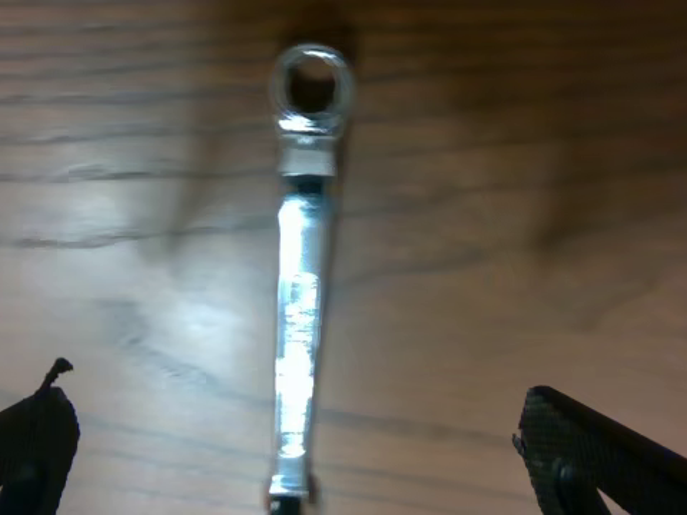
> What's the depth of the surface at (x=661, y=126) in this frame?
roughly 10.7 centimeters
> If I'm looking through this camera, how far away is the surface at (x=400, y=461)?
roughly 15.4 centimeters
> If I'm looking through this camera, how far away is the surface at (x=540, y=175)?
roughly 11.1 centimeters
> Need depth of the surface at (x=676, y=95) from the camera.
roughly 10.4 centimeters
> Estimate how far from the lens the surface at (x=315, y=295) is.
roughly 11.3 centimeters
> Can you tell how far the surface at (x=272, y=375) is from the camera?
roughly 13.4 centimeters
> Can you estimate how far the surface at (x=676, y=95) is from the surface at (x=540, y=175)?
roughly 3.0 centimeters
